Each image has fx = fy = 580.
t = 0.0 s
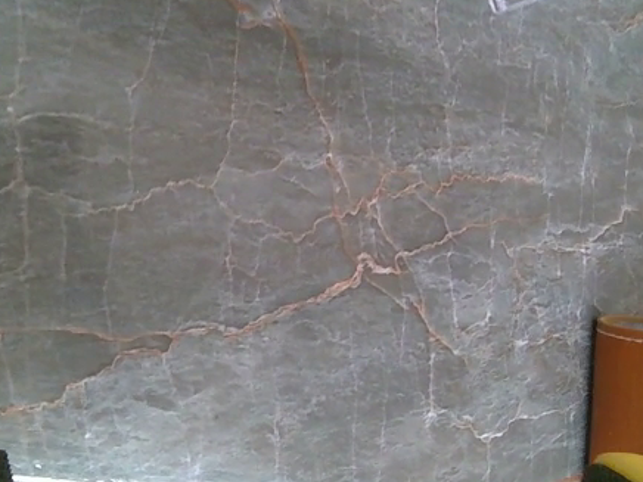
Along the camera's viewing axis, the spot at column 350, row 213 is 15.3 centimeters out.
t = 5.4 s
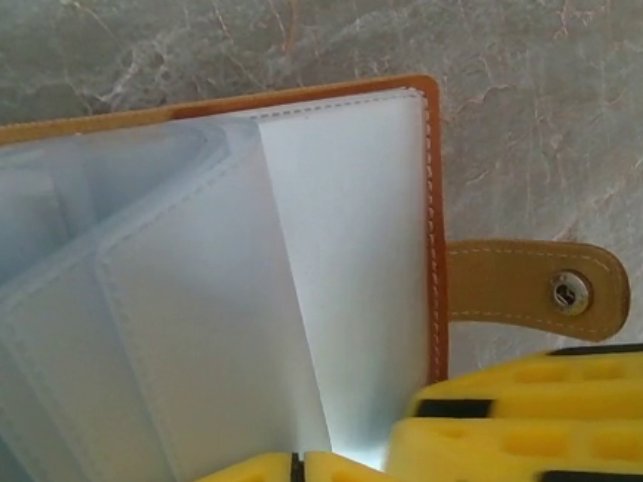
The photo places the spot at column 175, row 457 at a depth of 8.1 centimeters.
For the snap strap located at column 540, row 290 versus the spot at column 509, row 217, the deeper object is the spot at column 509, row 217.
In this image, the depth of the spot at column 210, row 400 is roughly 8.4 centimeters.
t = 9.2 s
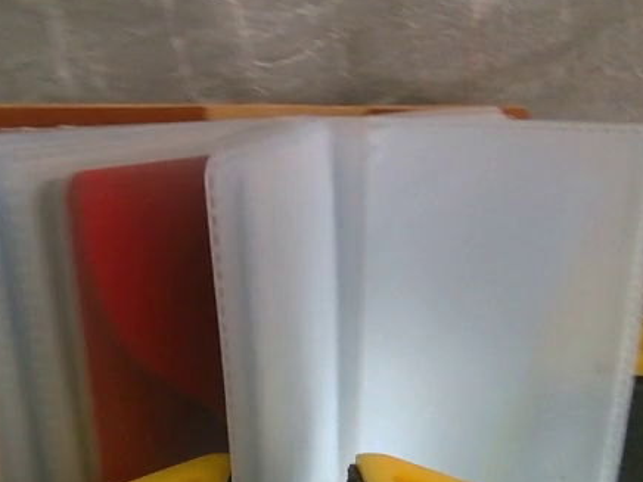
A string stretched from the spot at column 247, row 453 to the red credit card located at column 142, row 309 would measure 2.8 centimeters.
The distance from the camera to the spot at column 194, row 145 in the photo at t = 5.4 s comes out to 8.3 centimeters.
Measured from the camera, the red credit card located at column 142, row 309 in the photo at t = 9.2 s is 9.0 centimeters away.
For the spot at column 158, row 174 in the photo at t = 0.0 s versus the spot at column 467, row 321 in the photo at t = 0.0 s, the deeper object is the spot at column 467, row 321 in the photo at t = 0.0 s.
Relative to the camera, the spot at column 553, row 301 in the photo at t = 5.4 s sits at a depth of 12.7 centimeters.
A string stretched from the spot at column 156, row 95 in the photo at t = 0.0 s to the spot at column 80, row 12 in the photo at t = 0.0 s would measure 2.2 centimeters.
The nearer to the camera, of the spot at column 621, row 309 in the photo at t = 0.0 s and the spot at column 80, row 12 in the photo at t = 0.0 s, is the spot at column 80, row 12 in the photo at t = 0.0 s.
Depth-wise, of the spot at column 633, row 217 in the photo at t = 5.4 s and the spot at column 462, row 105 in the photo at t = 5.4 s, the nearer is the spot at column 462, row 105 in the photo at t = 5.4 s.
